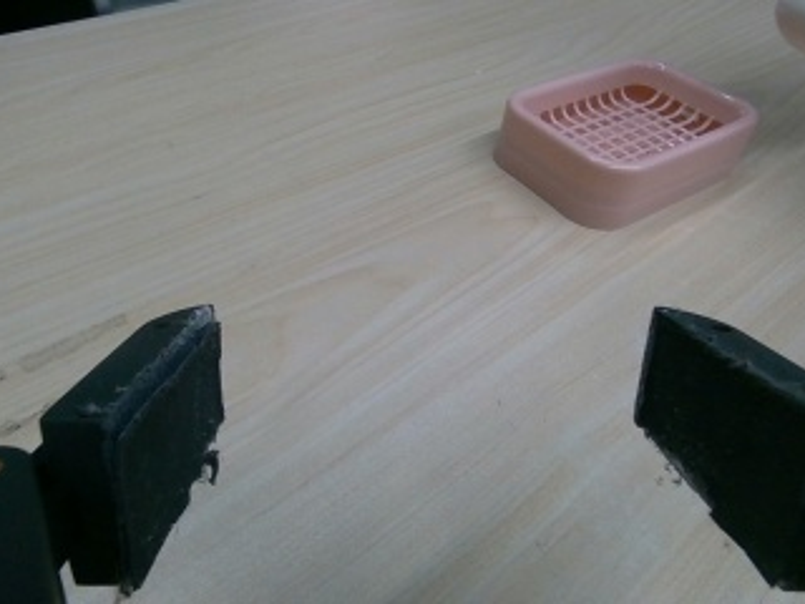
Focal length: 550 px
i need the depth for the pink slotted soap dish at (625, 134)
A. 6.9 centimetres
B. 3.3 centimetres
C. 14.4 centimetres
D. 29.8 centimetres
D. 29.8 centimetres
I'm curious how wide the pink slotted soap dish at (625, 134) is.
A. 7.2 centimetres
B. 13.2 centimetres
B. 13.2 centimetres
